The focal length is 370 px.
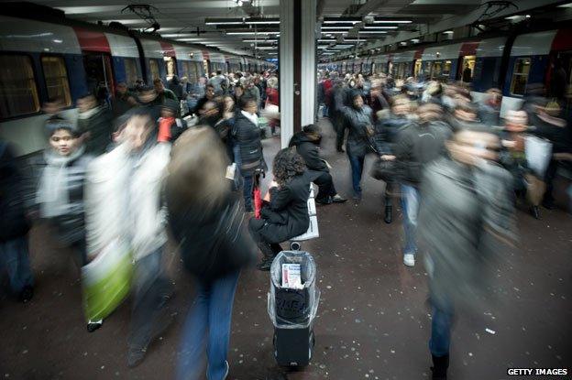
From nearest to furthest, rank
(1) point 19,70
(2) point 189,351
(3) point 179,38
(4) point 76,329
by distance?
(2) point 189,351, (4) point 76,329, (1) point 19,70, (3) point 179,38

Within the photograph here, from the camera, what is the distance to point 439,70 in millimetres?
13734

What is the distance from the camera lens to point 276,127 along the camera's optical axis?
12.6 meters

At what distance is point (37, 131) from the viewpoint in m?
7.23

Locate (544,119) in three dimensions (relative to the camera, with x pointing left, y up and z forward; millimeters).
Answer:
(-3402, 931, 4820)

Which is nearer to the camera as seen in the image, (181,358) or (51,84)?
(181,358)

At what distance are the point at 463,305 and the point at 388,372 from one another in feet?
2.92

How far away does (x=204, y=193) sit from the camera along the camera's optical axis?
1.94 m

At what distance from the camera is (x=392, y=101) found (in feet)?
16.6

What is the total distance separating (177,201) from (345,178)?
556cm

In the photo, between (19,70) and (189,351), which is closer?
(189,351)

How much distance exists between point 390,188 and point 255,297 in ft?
8.27

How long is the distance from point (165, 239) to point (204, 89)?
1006 centimetres

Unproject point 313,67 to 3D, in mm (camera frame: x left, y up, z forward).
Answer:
(-541, 2457, 7312)

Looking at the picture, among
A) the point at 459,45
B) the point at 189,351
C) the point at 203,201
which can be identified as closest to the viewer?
the point at 203,201

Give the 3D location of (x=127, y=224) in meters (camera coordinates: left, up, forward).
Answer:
(1.09, -0.24, 2.52)

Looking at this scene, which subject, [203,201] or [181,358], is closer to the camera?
[203,201]

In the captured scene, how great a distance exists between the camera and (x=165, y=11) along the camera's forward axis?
13102 millimetres

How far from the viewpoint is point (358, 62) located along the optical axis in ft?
88.6

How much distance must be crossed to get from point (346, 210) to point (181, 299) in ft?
9.73

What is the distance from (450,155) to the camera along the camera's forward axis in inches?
89.4

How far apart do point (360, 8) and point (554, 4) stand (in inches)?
229

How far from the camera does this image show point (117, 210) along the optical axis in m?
2.50
